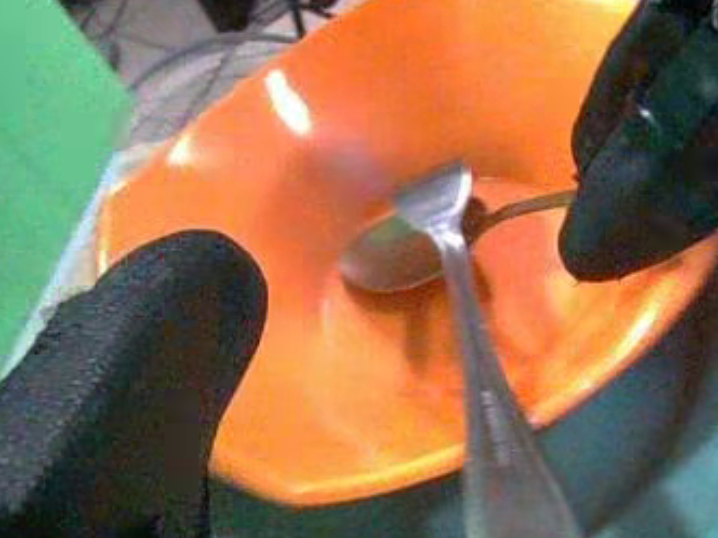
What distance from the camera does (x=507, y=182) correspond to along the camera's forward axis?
0.29 meters

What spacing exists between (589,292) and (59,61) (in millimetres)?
272

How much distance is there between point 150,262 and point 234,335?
1.4 centimetres

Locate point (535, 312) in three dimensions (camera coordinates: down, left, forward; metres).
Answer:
(0.013, -0.054, 0.266)

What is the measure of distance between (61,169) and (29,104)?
0.101ft

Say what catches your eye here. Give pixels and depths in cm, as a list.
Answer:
- teal plate (701, 452): 21.4 cm

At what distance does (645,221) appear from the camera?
18.2 centimetres

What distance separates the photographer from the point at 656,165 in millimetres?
166

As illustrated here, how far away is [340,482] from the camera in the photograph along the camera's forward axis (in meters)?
0.20

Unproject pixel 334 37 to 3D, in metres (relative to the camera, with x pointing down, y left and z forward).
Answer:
(-0.081, 0.008, 0.307)

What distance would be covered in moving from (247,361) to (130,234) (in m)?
0.19

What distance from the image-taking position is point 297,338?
0.28 m

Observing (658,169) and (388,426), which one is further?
(388,426)

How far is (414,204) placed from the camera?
0.969 ft

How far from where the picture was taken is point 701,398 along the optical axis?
22.4 cm

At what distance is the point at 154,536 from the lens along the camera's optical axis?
3.00 inches

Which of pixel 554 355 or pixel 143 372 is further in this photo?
pixel 554 355

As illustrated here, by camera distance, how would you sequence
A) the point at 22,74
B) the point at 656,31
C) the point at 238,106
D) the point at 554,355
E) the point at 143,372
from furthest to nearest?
1. the point at 22,74
2. the point at 238,106
3. the point at 554,355
4. the point at 656,31
5. the point at 143,372
